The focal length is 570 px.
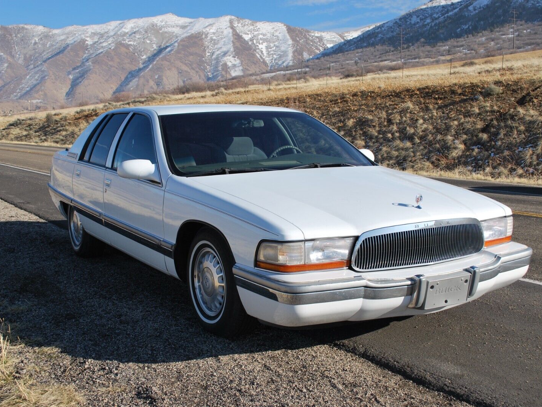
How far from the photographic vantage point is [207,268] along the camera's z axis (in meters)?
3.91

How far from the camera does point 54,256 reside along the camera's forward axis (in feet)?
20.4

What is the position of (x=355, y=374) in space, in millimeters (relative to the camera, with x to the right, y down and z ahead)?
(492, 994, 3345)

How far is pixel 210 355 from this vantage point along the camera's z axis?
3612mm

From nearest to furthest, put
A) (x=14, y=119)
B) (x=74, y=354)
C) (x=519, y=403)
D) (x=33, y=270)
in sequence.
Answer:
(x=519, y=403), (x=74, y=354), (x=33, y=270), (x=14, y=119)

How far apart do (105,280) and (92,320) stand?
3.59 feet

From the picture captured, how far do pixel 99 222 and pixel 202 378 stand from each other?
2569 millimetres

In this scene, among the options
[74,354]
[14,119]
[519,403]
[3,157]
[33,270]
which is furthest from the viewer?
[14,119]

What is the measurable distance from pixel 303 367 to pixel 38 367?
1.60 metres

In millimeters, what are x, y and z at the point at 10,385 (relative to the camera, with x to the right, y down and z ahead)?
(-1450, 1008, 3147)

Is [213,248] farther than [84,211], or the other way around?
[84,211]

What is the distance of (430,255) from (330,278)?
28.6 inches

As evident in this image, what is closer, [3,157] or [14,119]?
[3,157]

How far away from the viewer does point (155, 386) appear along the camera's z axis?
3189 millimetres

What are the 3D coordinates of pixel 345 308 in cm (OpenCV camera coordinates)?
(43, 60, 328)

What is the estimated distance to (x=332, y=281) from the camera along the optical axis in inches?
128

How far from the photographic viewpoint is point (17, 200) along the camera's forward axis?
1034 centimetres

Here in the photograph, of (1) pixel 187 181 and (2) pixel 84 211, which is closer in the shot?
(1) pixel 187 181

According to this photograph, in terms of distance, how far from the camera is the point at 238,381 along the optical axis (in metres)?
3.24

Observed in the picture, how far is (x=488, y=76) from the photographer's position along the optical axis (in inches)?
1281

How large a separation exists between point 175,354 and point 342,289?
46.4 inches

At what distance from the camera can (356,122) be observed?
29065 millimetres

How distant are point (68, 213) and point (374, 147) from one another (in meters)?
21.1
